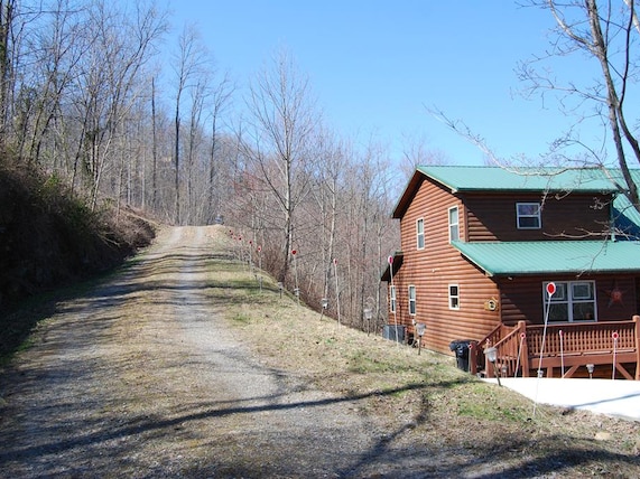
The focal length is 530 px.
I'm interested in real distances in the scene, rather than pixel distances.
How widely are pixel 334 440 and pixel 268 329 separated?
6.77m

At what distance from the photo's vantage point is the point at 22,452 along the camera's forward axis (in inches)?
214

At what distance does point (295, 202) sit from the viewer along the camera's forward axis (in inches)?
924

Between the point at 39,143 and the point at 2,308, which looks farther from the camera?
the point at 39,143

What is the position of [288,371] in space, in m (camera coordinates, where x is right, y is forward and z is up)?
(-0.53, 8.82, -2.21)

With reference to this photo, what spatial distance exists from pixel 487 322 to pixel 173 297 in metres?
9.73

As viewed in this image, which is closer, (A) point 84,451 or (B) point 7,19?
(A) point 84,451

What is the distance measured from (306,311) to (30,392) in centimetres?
959

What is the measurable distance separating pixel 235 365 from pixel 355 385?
2.28 meters

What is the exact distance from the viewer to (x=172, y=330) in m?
11.8

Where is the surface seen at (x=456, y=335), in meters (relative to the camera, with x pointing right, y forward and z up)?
(4.64, 17.84, -3.25)

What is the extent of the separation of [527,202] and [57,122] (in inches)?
1051

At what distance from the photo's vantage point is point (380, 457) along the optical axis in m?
5.38

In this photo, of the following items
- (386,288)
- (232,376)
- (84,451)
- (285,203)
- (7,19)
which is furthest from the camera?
(386,288)

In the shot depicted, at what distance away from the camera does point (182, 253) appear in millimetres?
29541

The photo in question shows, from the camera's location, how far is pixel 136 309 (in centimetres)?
1413

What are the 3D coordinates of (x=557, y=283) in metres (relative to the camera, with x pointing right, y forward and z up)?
(7.30, 16.13, -1.36)

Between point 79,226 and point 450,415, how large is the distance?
1765 cm

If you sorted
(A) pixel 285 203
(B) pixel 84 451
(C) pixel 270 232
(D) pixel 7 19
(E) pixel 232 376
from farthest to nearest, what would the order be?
1. (C) pixel 270 232
2. (A) pixel 285 203
3. (D) pixel 7 19
4. (E) pixel 232 376
5. (B) pixel 84 451

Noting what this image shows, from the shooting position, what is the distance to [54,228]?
1833 centimetres

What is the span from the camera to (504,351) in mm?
13928

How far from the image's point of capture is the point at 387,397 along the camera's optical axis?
7386 millimetres
